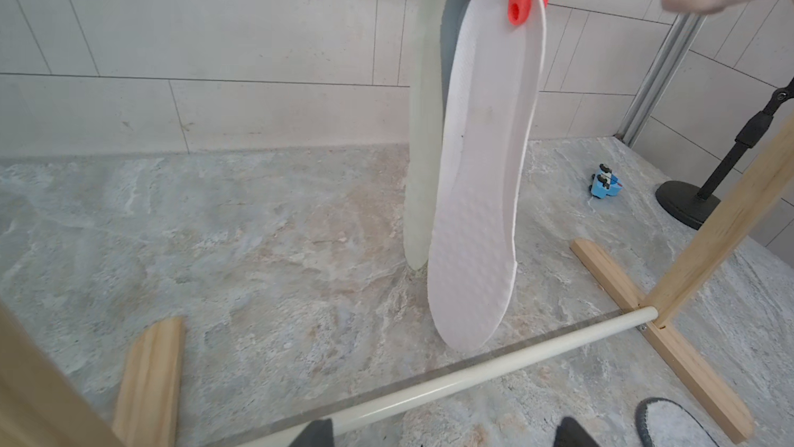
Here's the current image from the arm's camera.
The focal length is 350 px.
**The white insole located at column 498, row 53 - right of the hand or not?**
yes

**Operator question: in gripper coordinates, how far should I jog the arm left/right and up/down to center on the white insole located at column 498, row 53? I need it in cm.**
right: 2.5 / up: 8.2

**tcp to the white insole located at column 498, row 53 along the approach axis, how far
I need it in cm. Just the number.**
11.8

